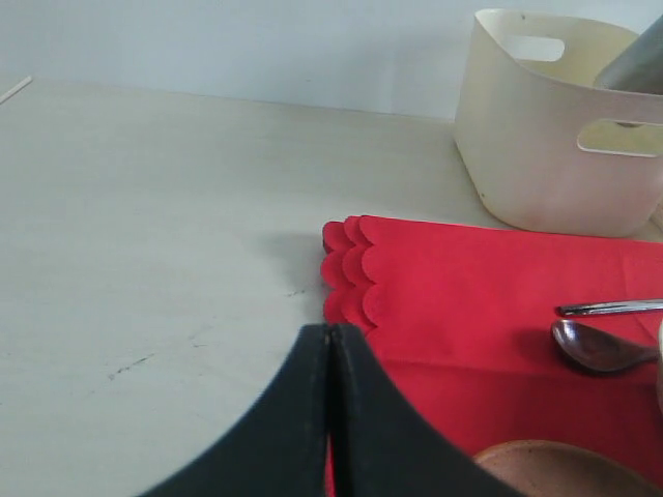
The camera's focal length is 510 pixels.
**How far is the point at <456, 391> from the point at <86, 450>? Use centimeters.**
21.2 cm

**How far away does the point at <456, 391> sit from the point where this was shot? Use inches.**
12.5 in

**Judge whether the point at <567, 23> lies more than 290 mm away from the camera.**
yes

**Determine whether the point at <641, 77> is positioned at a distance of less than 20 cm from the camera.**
no

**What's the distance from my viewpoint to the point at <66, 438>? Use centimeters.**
27.7 cm

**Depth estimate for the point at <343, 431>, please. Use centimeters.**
8.5 cm

